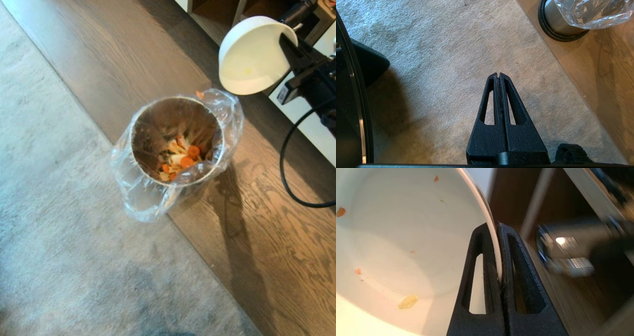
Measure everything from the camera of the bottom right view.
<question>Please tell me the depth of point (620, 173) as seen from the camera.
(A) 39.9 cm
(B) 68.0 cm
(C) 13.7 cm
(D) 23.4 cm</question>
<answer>D</answer>
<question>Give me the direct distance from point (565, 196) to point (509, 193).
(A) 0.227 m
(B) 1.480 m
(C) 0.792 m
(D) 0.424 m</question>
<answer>A</answer>
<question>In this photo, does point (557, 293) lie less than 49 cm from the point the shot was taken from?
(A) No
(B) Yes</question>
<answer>B</answer>
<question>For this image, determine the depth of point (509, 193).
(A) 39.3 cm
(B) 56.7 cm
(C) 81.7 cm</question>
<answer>B</answer>
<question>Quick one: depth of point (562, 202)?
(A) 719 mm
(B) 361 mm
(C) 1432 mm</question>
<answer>B</answer>
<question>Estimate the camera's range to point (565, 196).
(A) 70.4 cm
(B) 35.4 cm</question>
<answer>B</answer>
